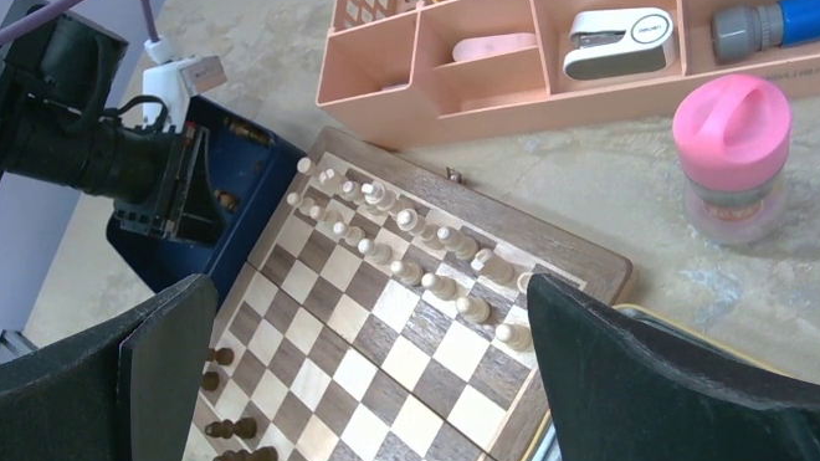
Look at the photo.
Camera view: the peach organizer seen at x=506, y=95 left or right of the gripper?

Right, as far as I can tell.

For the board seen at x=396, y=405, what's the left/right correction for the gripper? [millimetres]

From here, 16 mm to the right.

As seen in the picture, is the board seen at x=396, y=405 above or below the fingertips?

The board seen at x=396, y=405 appears below the fingertips in the picture.

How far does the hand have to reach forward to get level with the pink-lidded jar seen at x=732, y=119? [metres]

It's 0.083 m.

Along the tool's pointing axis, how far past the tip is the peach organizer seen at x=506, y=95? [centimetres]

24.9 cm in the pointing direction.

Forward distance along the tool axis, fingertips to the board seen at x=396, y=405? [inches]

Something like 2.1 in.

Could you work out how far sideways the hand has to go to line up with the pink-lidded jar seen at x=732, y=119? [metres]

Best guess: 0.142 m to the right.

